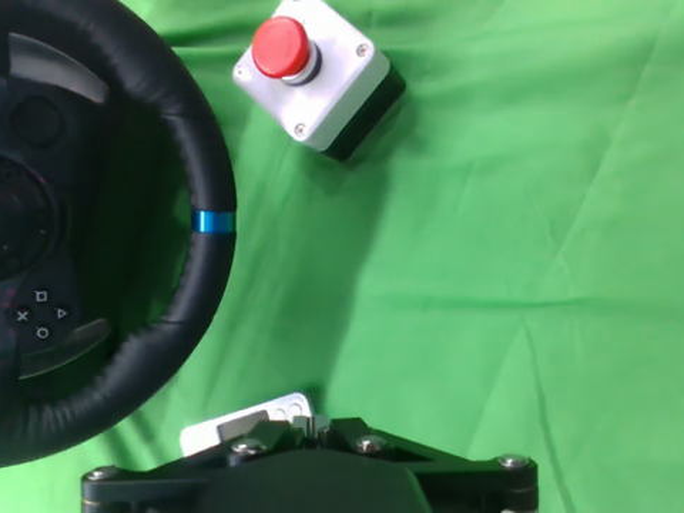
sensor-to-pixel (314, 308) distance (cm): 44.6
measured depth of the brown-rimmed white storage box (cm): No brown-rimmed white storage box in this image.
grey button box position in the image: (319, 74)
